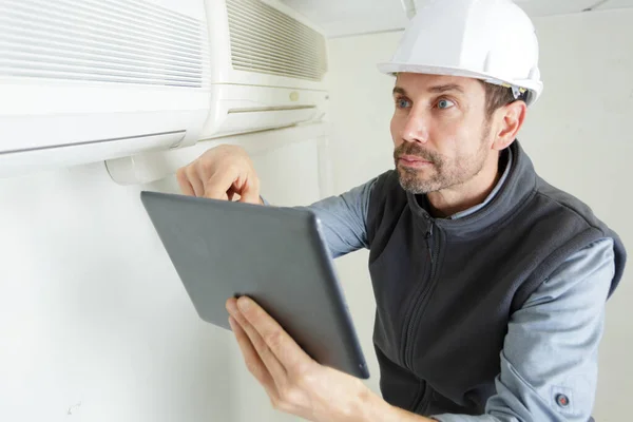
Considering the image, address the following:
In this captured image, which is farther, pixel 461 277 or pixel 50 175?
pixel 461 277

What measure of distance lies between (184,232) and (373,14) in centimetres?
100

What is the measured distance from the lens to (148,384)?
83cm

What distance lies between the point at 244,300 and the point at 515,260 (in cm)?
51

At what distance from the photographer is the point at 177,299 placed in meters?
0.92

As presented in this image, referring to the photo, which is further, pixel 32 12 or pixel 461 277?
pixel 461 277

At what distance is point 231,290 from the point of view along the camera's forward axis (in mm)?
609

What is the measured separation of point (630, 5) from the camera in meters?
1.31

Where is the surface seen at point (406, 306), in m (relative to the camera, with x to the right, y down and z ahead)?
(0.20, 0.21, 0.95)

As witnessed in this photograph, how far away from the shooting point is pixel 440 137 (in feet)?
2.79

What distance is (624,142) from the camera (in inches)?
56.4

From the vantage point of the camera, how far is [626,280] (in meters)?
1.51

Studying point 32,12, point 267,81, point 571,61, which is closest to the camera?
point 32,12

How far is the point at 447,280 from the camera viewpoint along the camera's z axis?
89 centimetres

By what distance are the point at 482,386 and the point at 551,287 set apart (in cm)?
27

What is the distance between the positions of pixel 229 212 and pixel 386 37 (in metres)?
1.31

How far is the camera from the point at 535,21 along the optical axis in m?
1.42

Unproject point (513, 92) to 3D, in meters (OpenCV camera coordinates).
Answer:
(0.40, -0.24, 0.86)

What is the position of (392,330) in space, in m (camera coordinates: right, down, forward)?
(0.18, 0.28, 1.00)

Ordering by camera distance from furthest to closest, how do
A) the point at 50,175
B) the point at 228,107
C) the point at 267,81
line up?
1. the point at 267,81
2. the point at 228,107
3. the point at 50,175

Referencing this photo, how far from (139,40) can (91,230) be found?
322 millimetres

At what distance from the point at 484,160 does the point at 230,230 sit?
0.60 metres
